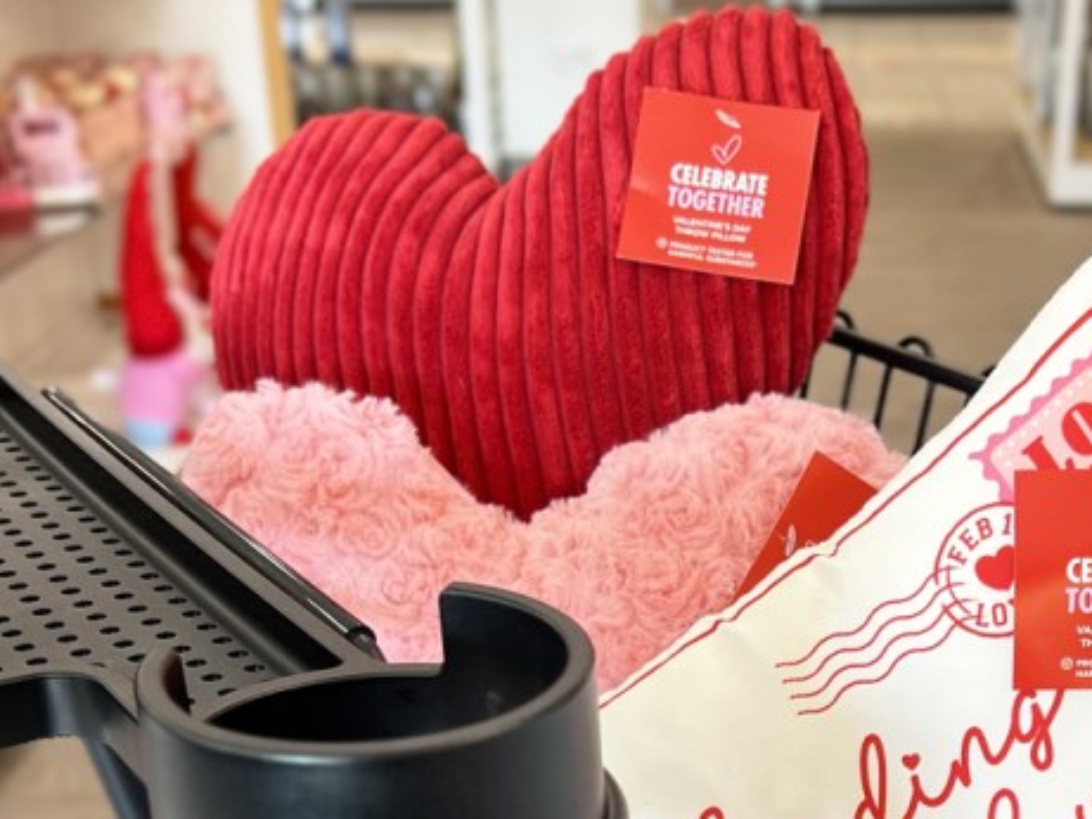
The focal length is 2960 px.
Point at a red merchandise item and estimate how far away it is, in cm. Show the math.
Pixel: (531, 271)
Opposite edges: (214, 332), (863, 200)
Apparent size = √((863 - 214)² + (332 - 200)²) = 662 px
True size ≈ 36.5 cm
Depth = focal length · true size / apparent size = 2960 · 36.5 / 662 = 163.2 cm
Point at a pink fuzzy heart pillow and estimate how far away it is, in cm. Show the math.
Pixel: (560, 555)
Opposite edges: (190, 484), (887, 476)
Apparent size = √((887 - 190)² + (484 - 476)²) = 697 px
True size ≈ 36.4 cm
Depth = focal length · true size / apparent size = 2960 · 36.4 / 697 = 154.6 cm
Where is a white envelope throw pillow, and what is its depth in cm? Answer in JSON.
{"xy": [986, 787], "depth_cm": 133.2}
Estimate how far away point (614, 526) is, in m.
1.528
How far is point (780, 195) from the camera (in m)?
1.594
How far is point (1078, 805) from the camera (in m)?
1.348
